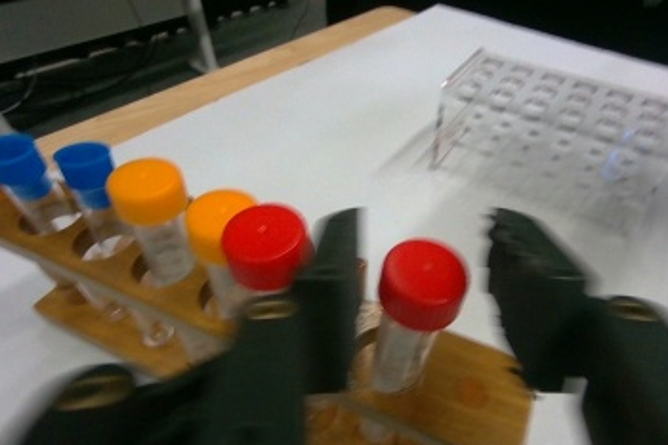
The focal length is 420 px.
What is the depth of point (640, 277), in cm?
26.7
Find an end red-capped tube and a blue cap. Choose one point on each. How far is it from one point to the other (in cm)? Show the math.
End red-capped tube: at (268, 249), depth ≈ 8.6 cm
Blue cap: at (12, 159), depth ≈ 13.8 cm
Offset across the image ≈ 10.4 cm
Depth offset = 13.8 - 8.6 = 5.2 cm
Distance = sqrt(offset across the image^2 + depth offset^2) = sqrt(10.4^2 + 5.2^2) = 11.6 cm
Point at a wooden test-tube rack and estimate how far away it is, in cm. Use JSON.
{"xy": [462, 413], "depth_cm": 11.8}
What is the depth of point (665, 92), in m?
0.453
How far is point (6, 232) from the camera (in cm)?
16.0
